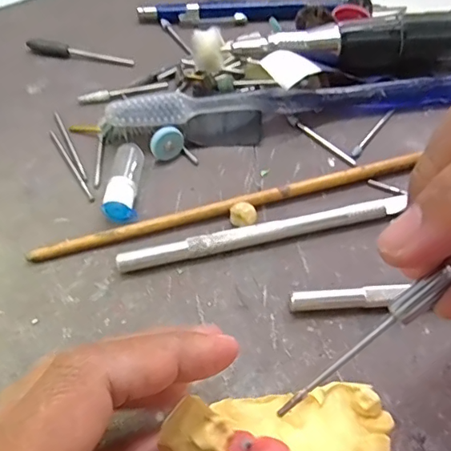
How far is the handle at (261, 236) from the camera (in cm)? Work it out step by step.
Edge pixels: (115, 264), (407, 203)
True size ≈ 12.4 cm
Size in pixels = √((407 − 115)² + (264 − 203)²) = 298 px
Focal length ≈ 500 px
Depth = focal length × true size ÷ size in pixels = 500 × 12.4 ÷ 298 = 20.8 cm
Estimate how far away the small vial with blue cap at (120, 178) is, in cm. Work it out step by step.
Edge pixels: (128, 142), (117, 224)
True size ≈ 3.5 cm
Size in pixels = √((128 − 117)² + (224 − 142)²) = 83 px
Depth = focal length × true size ÷ size in pixels = 500 × 3.5 ÷ 83 = 21.1 cm
